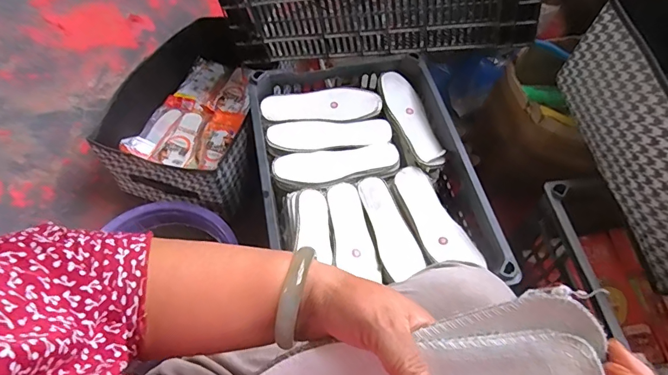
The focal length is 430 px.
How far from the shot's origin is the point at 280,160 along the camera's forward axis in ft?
2.525

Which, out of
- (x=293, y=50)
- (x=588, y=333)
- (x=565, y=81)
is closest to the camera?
(x=588, y=333)

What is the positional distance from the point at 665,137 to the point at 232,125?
0.809 m

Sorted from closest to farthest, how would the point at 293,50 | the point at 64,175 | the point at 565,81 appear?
1. the point at 565,81
2. the point at 293,50
3. the point at 64,175

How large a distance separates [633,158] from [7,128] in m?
1.368

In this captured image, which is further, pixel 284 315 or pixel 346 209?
pixel 346 209

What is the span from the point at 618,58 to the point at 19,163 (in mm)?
1277

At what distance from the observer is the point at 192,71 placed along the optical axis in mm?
1102

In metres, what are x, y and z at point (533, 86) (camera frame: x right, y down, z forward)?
(0.431, -0.217, 0.925)

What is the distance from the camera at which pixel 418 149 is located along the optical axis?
77.9 centimetres

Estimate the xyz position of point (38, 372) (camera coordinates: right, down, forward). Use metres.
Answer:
(-0.146, 0.091, 0.212)

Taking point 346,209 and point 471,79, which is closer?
point 346,209

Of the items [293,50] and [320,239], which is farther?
[293,50]

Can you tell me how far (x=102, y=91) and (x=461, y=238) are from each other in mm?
1025

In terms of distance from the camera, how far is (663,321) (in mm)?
811

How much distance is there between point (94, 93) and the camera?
1.159m

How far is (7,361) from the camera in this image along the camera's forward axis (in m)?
0.187

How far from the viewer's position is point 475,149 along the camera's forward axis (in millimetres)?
1038

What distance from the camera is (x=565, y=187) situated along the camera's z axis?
69.5 cm

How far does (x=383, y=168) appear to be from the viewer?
786 mm

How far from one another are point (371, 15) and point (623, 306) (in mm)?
730

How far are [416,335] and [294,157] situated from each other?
1.778 feet

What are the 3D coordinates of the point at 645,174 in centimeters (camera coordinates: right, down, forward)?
(44.5, -1.8, 61.2)
